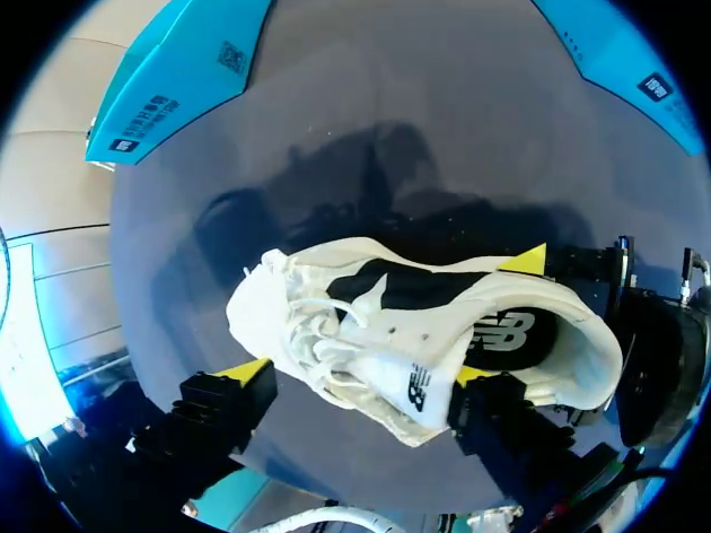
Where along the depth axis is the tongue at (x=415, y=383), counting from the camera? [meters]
0.083
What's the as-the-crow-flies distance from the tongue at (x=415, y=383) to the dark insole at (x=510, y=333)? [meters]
0.104
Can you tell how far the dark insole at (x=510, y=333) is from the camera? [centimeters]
14.0
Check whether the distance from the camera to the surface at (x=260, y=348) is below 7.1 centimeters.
no
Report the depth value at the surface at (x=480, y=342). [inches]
5.8
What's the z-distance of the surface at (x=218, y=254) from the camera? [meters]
0.251
